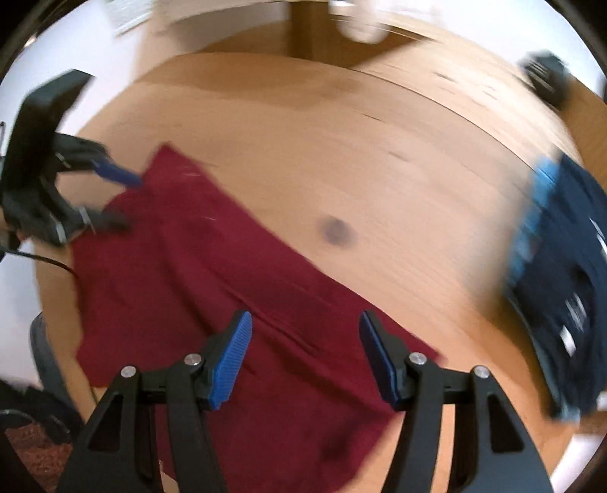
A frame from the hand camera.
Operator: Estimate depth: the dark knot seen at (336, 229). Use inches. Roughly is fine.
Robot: approx. 8 in
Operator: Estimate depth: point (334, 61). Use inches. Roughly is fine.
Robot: approx. 14 in
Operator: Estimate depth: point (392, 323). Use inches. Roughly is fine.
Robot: approx. 7 in
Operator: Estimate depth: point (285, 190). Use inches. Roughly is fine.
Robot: approx. 9 in
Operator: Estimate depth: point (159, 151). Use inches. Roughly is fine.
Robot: approx. 11 in
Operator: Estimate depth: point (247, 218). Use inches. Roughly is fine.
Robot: approx. 9 in
